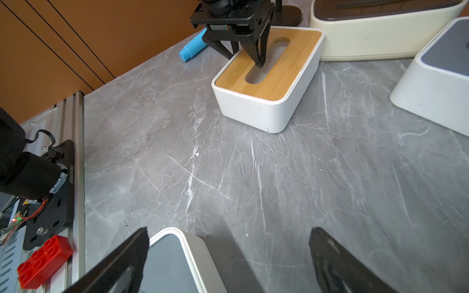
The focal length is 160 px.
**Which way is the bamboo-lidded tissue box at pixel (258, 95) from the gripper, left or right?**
Right.

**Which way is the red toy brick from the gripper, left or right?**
Left.

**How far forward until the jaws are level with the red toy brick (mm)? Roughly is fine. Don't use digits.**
Fifty-six millimetres.

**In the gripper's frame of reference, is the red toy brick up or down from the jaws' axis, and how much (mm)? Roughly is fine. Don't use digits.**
One hundred forty-three millimetres down.

